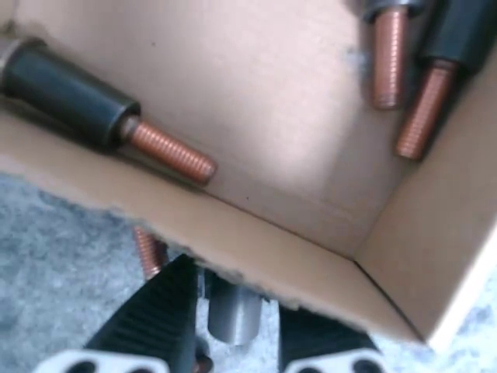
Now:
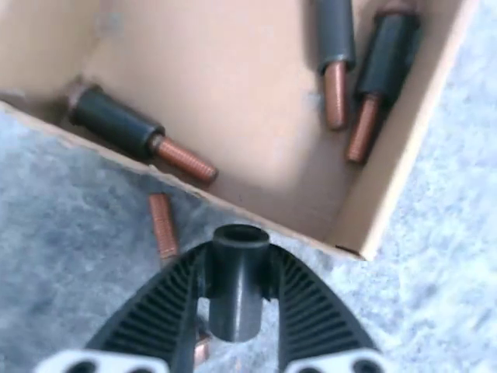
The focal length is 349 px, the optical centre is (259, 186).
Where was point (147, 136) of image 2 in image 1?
[117, 119]
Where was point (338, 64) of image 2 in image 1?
[396, 12]
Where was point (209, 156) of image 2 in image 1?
[205, 140]
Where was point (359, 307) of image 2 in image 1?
hidden
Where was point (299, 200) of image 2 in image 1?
[325, 201]
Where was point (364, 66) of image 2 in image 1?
[436, 14]
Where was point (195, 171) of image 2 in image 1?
[186, 167]
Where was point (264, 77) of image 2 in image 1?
[282, 22]
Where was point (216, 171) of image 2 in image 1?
[215, 166]
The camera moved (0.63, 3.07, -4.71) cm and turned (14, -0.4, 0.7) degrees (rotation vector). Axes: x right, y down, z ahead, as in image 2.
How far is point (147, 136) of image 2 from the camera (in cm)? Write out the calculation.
In image 1: (117, 119)
Lens distortion: small
Without the rotation = (117, 119) rotated by (-14, 0.4, -0.7) degrees = (122, 207)
Disparity in y = 207 − 136 = 71 px
Pixels from centre = 207 − 186 = 21 px
Depth = (focal length × move down − pixels from centre × move ahead) ÷ disparity = (349 × 3.07 − 21 × (-4.71)) ÷ 71 = (1071.43 − (-98.91)) ÷ 71 = 1170.34 ÷ 71 = 16.5 cm
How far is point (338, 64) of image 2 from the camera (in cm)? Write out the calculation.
In image 1: (396, 12)
Lens distortion: small
Without the rotation = (396, 12) rotated by (-14, 0.4, -0.7) degrees = (386, 107)
Disparity in x = 386 − 338 = 48 px
Pixels from centre = 386 − 259 = 127 px
Depth = (focal length × move right − pixels from centre × move ahead) ÷ disparity = (349 × 0.63 − 127 × (-4.71)) ÷ 48 = (219.87 − (-598.17)) ÷ 48 = 818.04 ÷ 48 = 17.0 cm
